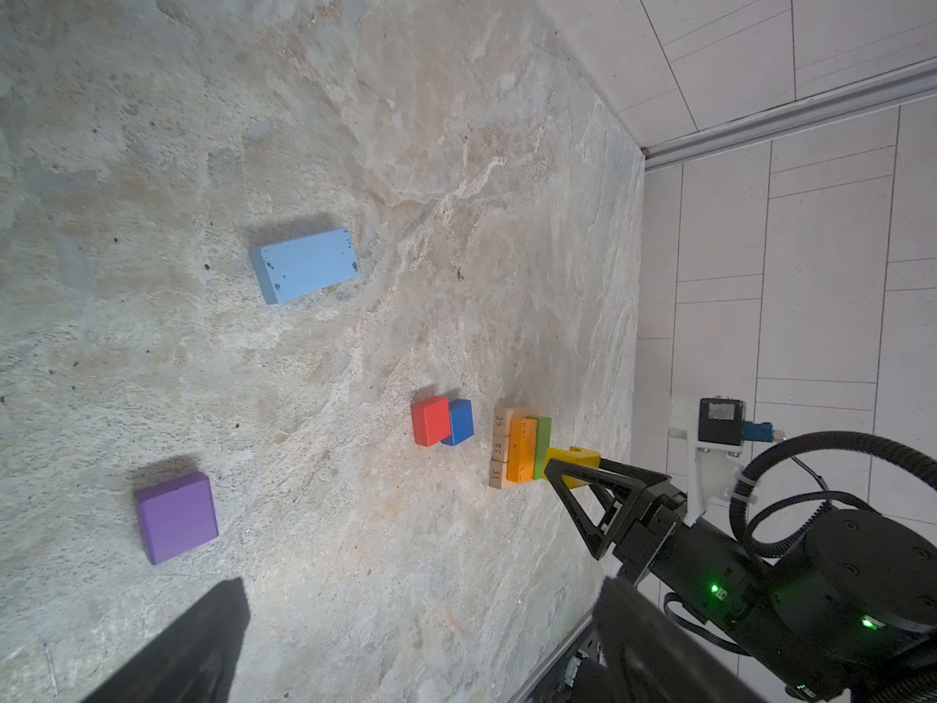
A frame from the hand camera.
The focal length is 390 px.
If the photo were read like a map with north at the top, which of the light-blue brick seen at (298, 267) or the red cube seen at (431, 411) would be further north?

the light-blue brick

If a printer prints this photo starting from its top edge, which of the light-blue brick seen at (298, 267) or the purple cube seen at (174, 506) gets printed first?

the light-blue brick

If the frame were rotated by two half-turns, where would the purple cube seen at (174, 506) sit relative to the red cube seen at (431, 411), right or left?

left

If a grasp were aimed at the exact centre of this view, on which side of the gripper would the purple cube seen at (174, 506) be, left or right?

left

